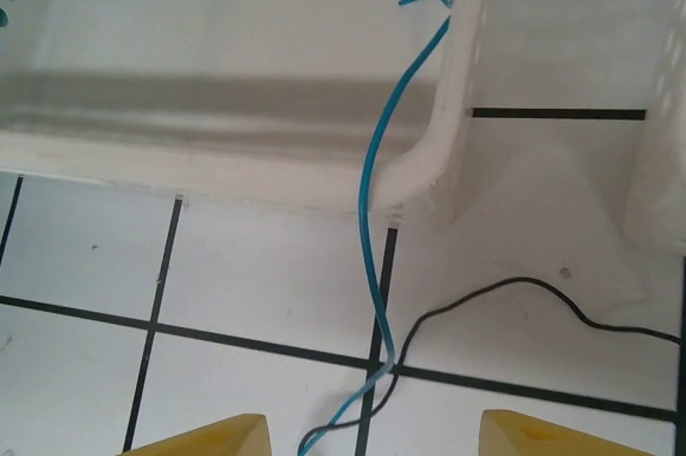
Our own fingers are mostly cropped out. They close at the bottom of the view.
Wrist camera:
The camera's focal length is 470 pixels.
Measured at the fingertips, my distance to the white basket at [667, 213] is 0.098m.
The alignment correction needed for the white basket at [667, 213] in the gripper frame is 0.079m right and 0.029m up.
